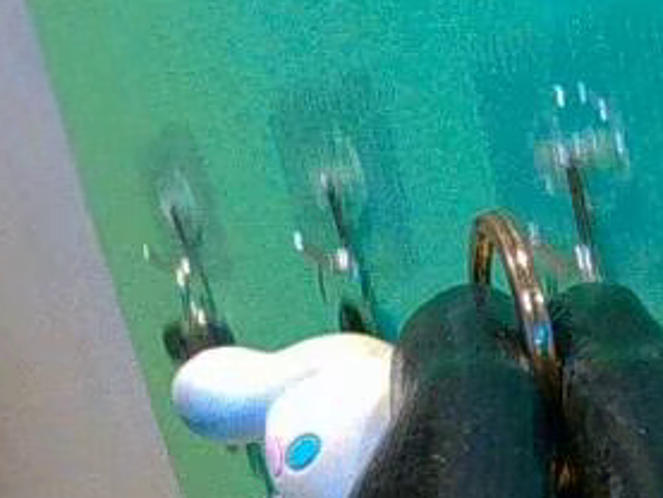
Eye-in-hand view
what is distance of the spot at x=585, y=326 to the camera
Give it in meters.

0.084 m.

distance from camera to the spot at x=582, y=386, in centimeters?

7.5 cm.

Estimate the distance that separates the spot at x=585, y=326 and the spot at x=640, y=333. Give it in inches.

0.2 in.

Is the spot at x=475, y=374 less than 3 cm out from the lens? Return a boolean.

False

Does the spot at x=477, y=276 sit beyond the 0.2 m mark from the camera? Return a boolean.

False

